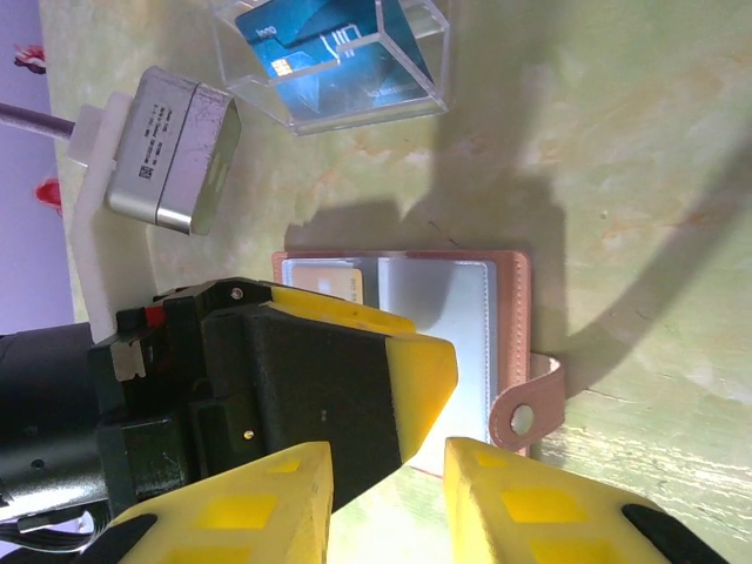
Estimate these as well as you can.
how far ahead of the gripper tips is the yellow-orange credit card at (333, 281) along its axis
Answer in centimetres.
That'd be 14.4cm.

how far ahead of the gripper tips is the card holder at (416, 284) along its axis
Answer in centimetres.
That'd be 11.3cm.

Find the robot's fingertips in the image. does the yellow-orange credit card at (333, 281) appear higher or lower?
In the image, the yellow-orange credit card at (333, 281) appears higher than the robot's fingertips.

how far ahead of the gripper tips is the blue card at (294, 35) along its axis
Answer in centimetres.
That'd be 16.0cm.

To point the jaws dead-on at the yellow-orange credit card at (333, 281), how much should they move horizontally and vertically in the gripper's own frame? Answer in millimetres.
Shift 25mm left and 25mm down.

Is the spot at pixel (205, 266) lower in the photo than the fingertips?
No.

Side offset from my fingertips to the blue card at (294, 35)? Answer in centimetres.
Around 4.0cm left.

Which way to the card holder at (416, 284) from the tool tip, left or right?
Should be right.

